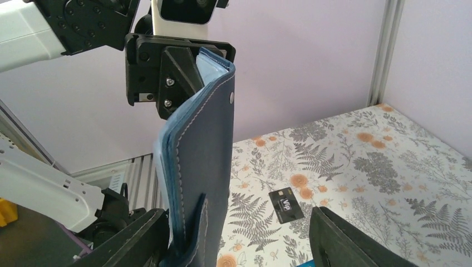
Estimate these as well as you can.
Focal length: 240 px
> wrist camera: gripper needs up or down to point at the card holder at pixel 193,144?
up
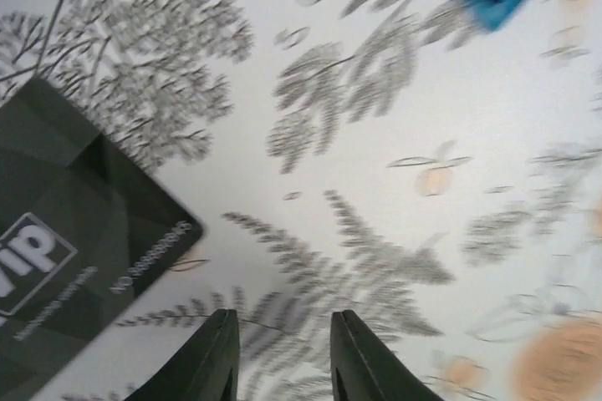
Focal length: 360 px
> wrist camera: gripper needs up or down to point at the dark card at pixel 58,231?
up
